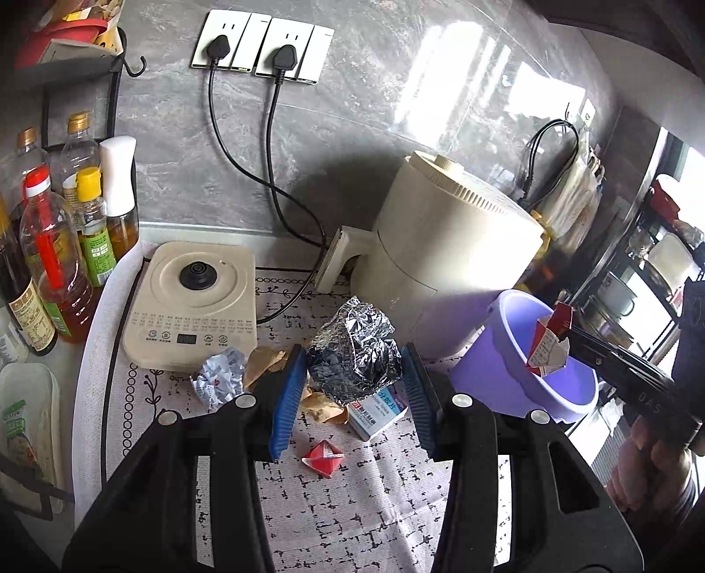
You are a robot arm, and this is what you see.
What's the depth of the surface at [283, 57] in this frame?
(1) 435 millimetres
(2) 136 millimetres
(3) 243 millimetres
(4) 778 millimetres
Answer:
(3)
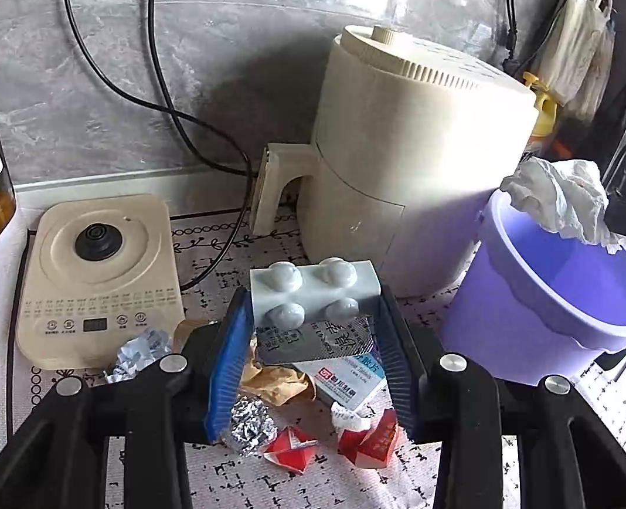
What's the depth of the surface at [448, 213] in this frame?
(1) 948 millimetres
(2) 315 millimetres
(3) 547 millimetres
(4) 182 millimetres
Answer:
(2)
